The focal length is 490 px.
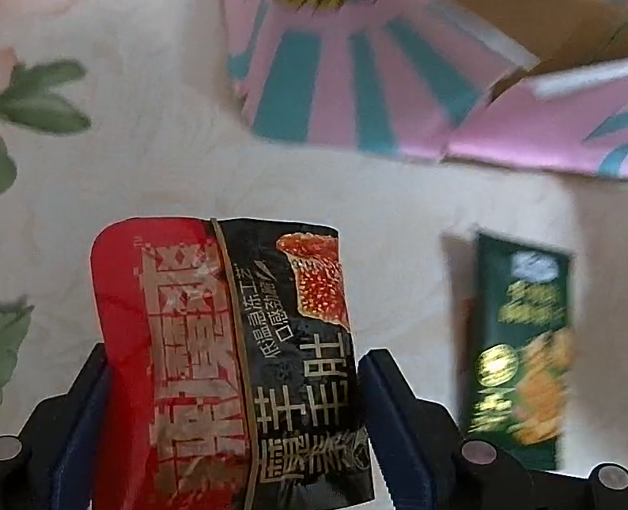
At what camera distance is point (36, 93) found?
0.19 m

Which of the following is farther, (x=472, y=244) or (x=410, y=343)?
(x=472, y=244)

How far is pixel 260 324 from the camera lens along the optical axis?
111 mm

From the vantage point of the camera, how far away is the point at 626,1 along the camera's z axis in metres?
0.30

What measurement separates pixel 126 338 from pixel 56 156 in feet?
0.39

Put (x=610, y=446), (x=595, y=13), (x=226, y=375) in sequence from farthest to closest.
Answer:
(x=610, y=446) > (x=595, y=13) > (x=226, y=375)

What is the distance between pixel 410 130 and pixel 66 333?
6.14 inches

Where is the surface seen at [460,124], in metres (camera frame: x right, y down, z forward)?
(0.063, -0.054, 0.194)

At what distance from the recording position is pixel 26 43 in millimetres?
197

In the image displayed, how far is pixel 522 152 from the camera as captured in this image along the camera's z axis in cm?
21.3

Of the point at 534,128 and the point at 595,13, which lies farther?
the point at 534,128

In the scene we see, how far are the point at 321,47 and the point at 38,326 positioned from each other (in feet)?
0.45

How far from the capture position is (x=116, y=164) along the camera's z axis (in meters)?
0.18

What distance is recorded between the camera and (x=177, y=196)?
18.3 centimetres

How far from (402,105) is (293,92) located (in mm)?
43

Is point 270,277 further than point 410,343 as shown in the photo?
No

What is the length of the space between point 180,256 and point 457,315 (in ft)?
0.39

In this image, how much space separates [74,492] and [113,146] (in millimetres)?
149

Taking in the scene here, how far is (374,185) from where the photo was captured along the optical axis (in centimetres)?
20.4

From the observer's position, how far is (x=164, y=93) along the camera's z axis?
20.0cm

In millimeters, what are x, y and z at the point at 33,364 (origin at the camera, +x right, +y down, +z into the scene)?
(-96, 40, 146)

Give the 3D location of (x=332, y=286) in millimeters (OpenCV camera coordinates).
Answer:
(5, 8, 123)

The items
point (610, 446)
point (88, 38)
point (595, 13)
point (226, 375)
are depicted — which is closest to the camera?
point (226, 375)
